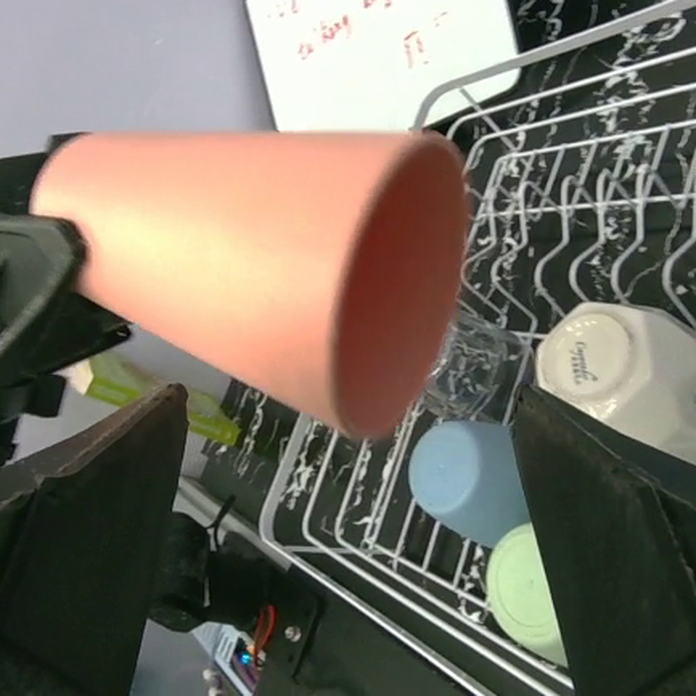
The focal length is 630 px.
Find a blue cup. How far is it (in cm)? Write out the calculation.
Pixel: (465, 478)
Endpoints: (451, 422), (479, 543)
Apparent span = √((479 - 451)² + (543 - 422)²) = 124 px
Real span ≈ 6.8 cm
Depth = focal length × real span / apparent span = 630 × 6.8 / 124 = 34.5 cm
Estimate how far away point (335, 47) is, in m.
0.782
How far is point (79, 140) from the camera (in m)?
0.210
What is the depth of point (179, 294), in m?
0.164
